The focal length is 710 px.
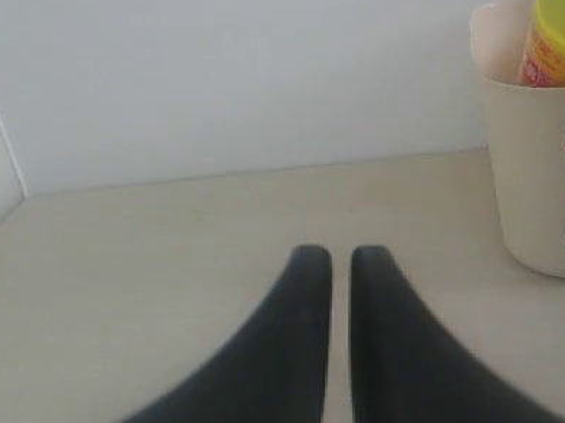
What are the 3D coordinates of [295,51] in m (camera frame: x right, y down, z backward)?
(0.011, -0.148, -0.644)

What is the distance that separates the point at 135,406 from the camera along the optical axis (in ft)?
1.493

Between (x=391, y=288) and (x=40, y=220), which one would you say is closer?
(x=391, y=288)

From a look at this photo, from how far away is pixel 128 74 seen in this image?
2.250 ft

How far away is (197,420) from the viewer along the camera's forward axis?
2.58 inches

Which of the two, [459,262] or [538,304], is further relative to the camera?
[459,262]

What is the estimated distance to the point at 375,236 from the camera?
565 millimetres

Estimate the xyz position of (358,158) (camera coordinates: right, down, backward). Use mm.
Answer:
(75, -51, -692)

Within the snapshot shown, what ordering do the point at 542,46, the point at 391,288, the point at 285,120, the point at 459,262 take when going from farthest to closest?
the point at 285,120
the point at 459,262
the point at 542,46
the point at 391,288

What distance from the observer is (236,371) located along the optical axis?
77 mm

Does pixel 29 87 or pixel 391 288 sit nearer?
pixel 391 288

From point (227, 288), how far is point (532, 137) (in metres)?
0.253

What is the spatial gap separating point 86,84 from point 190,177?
135 millimetres

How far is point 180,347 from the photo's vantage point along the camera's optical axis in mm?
497

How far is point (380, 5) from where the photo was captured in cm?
60.7

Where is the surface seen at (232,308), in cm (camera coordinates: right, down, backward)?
(-3.5, 6.8, -52.2)

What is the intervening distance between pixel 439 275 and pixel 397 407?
17.33 inches

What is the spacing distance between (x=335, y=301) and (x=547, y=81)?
20.7 cm

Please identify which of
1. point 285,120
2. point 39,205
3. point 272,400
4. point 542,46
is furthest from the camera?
point 39,205

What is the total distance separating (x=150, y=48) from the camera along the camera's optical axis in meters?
0.668

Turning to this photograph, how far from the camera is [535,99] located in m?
0.396

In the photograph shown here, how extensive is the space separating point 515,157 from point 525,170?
0.010 m

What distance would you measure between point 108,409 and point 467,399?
420 mm
